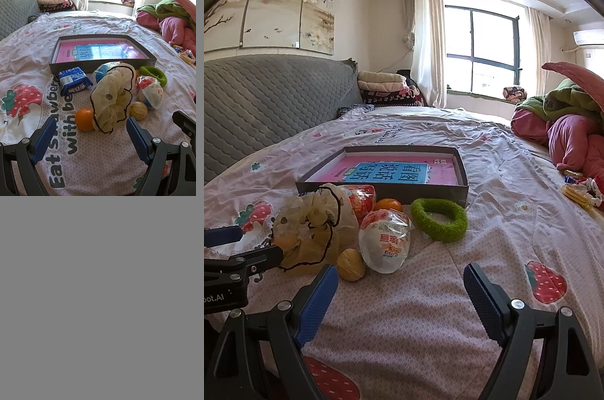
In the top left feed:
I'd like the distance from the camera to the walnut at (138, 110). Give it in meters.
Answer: 0.170
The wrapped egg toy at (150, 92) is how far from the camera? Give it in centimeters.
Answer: 17.0
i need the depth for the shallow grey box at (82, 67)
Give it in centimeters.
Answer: 25.4
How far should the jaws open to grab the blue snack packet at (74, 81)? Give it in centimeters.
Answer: 5.7
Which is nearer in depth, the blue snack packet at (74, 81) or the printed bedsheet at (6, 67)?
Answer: blue snack packet
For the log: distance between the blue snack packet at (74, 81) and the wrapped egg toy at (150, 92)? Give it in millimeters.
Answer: 144
